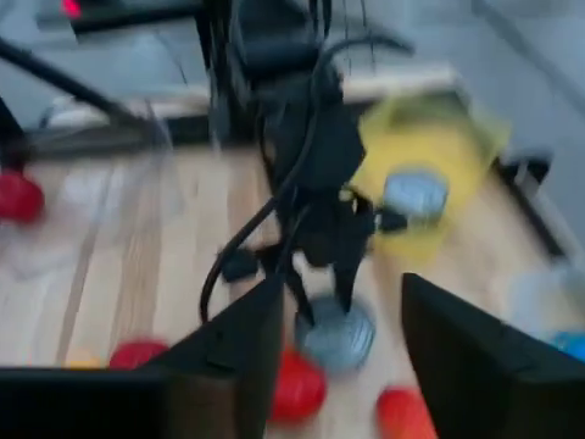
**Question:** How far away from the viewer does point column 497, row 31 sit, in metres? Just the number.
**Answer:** 2.770

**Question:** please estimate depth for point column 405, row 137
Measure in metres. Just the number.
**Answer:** 0.658

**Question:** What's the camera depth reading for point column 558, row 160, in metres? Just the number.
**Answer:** 1.873

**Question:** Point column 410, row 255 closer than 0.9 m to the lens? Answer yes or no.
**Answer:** yes

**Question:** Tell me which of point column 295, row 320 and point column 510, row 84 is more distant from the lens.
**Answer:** point column 510, row 84

